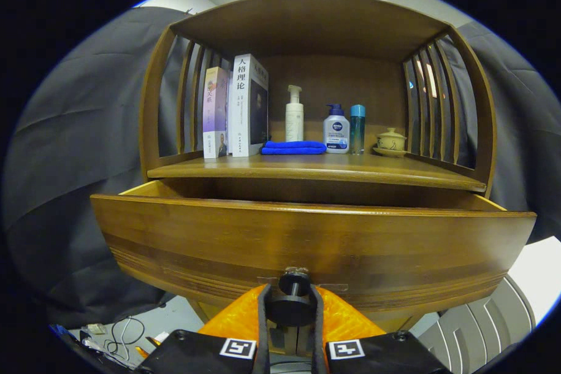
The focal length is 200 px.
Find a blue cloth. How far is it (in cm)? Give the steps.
Pixel: (298, 147)
Endpoints: (262, 147), (325, 147)
Size in the image = 325 - 262 = 63 px
True size ~ 13.1 cm
Depth = focal length * true size / size in the image = 200 * 13.1 / 63 = 41.6 cm
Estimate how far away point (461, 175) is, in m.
0.247
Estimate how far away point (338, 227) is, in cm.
14.2
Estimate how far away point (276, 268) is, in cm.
16.2
